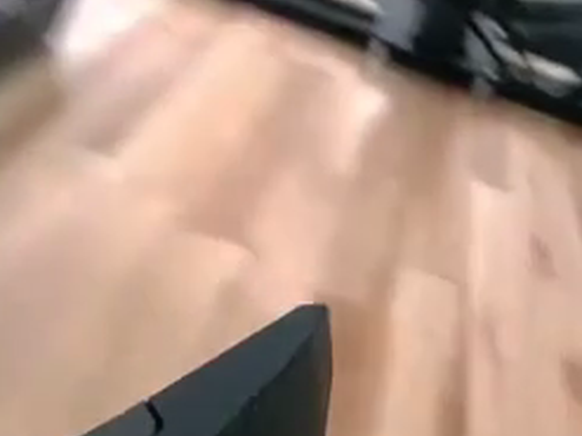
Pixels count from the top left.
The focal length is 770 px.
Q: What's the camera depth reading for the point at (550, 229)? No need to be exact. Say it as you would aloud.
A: Fifty-five centimetres.
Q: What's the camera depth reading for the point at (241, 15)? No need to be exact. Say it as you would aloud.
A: Seventy-three centimetres.
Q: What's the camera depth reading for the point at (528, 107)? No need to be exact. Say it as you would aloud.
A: Seventy-six centimetres.
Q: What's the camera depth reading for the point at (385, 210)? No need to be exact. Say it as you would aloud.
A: Fifty-one centimetres.
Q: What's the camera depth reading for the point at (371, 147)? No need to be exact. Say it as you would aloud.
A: Fifty-eight centimetres.
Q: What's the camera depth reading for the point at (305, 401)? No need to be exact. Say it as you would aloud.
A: Nine centimetres.
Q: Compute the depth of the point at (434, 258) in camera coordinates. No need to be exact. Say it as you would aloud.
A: Forty-eight centimetres.
